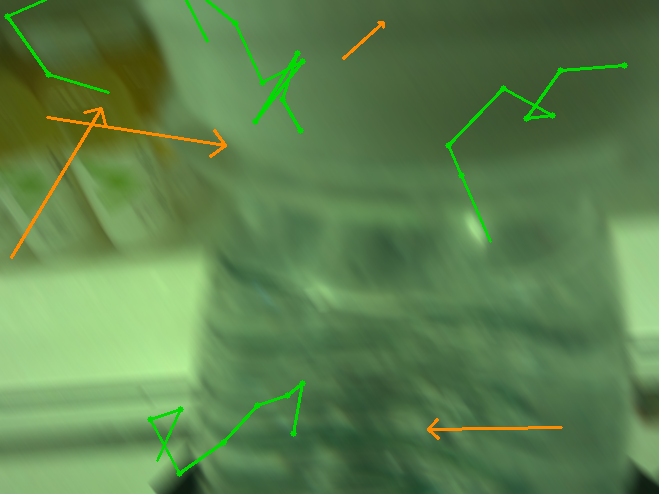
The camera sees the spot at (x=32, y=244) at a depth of 14.5 in.
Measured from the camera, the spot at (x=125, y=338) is 11.9 in away.
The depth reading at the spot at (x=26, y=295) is 13.8 in.
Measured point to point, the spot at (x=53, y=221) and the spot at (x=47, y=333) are 4.1 in apart.
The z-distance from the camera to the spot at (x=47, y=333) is 12.3 in.
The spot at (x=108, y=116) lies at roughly 12.5 in from the camera.
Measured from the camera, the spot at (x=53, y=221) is 14.0 in away.
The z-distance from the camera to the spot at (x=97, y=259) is 15.1 in.
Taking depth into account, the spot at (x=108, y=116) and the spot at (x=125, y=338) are 6.8 in apart.
